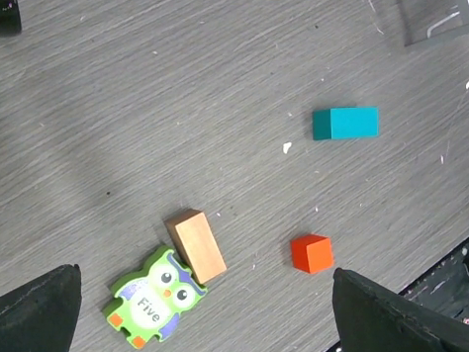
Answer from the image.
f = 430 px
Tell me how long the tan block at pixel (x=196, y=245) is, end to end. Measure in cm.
It comes to about 5.5 cm.
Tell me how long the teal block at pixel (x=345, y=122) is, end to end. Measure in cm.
It comes to about 5.8 cm.
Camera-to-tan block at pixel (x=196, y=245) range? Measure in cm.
31.6 cm from the camera.
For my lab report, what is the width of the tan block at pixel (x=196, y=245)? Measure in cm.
I'd say 2.9 cm.
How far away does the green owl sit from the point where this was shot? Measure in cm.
Close to 31.5 cm.
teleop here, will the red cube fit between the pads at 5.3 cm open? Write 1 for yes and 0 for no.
1
